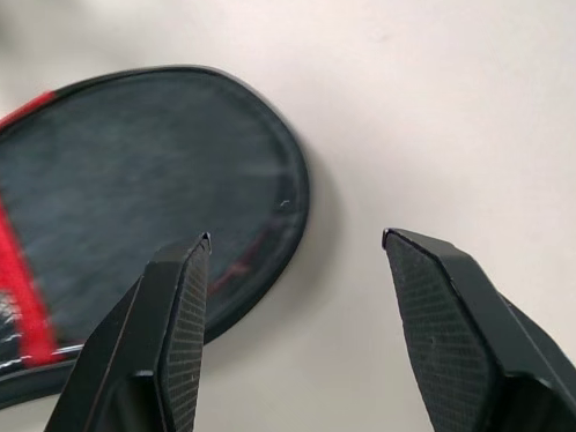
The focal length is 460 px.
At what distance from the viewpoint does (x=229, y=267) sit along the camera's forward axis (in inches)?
7.21

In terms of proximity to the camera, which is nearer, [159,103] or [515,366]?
[515,366]

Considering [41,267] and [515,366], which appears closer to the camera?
[515,366]

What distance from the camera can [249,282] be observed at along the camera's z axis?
18.0 centimetres

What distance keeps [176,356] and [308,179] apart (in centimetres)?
15.8

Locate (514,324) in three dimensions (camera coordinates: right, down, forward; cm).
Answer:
(3.3, 1.6, 6.9)

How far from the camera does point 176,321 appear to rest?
6.8 cm

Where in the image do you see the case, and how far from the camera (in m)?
(140, 176), 0.204 m

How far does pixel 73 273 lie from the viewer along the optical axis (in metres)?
0.18

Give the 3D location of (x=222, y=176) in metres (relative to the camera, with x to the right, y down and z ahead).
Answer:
(-0.030, -0.018, 0.205)

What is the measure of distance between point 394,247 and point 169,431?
59 millimetres

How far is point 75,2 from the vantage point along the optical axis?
0.28m

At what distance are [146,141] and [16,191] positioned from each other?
0.204ft

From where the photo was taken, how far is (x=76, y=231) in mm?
190

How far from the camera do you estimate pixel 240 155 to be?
8.27 inches

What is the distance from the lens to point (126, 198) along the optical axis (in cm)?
19.9

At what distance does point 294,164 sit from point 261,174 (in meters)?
0.02
